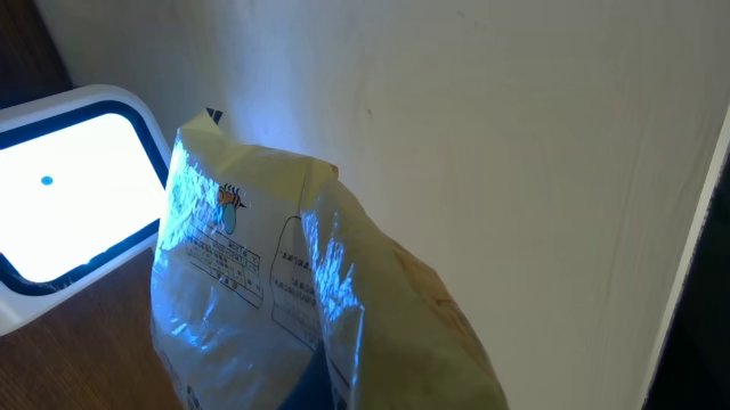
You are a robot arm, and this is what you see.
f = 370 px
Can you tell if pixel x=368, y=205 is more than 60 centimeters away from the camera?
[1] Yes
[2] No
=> 2
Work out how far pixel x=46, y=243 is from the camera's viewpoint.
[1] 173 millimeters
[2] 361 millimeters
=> 1
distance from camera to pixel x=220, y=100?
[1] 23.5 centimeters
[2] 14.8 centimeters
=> 1
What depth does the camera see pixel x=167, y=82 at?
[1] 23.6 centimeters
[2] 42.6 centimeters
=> 1
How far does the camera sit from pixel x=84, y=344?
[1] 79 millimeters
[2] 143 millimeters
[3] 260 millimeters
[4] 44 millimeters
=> 3
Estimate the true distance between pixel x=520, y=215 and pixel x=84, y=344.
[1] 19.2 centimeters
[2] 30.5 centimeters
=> 2
